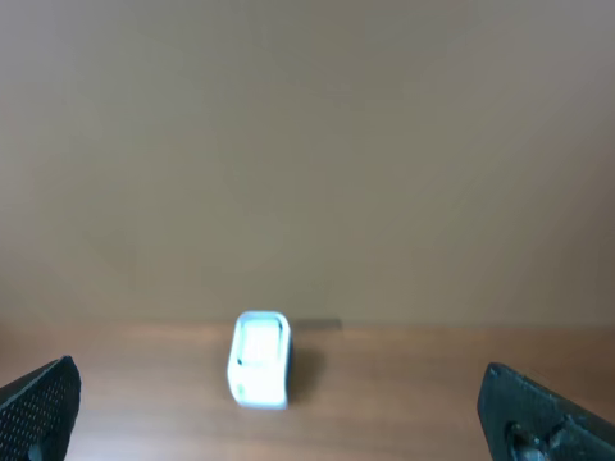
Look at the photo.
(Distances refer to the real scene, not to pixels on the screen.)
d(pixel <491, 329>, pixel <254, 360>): 41 cm
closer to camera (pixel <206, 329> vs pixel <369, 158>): pixel <369, 158>
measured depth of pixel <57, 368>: 8 cm
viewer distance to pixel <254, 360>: 65 cm
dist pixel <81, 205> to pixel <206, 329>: 33 cm
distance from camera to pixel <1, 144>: 64 cm
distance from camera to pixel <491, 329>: 74 cm
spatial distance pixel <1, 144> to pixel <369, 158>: 59 cm
